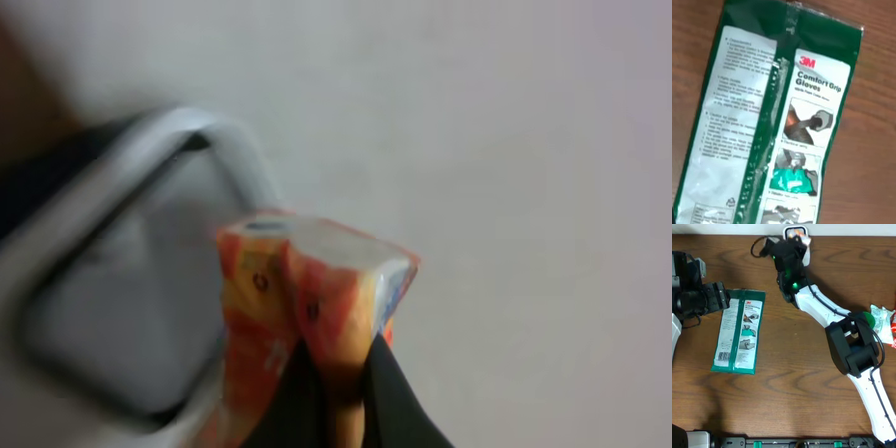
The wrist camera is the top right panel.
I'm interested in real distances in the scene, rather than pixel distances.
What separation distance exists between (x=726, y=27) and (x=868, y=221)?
244 mm

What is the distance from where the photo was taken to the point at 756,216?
0.932 ft

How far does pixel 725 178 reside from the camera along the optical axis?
0.917 feet

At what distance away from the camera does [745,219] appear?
282 mm

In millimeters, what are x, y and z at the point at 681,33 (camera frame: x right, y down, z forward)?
(-91, -70, 281)

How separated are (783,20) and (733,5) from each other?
0.158 ft

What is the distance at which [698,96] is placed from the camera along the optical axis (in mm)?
285

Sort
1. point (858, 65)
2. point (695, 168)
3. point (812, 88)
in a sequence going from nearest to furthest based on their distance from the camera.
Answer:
point (695, 168) < point (812, 88) < point (858, 65)

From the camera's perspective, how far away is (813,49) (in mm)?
302

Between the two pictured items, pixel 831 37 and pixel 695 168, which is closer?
pixel 695 168

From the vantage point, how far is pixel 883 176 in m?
0.336

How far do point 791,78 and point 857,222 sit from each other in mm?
168

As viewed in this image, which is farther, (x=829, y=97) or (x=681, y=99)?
(x=829, y=97)

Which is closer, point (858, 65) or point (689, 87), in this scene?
point (689, 87)

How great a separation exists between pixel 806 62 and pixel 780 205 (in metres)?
0.135

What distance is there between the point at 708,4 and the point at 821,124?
153 mm

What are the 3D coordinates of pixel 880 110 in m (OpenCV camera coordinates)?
(0.104, -0.002, 0.335)

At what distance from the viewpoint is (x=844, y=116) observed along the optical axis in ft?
1.060

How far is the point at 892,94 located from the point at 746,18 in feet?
0.570

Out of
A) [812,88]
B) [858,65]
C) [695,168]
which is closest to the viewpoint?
[695,168]

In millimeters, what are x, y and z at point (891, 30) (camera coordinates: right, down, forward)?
(118, -90, 339)

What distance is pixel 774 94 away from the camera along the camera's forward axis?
0.945ft

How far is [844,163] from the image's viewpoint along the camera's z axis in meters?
0.323
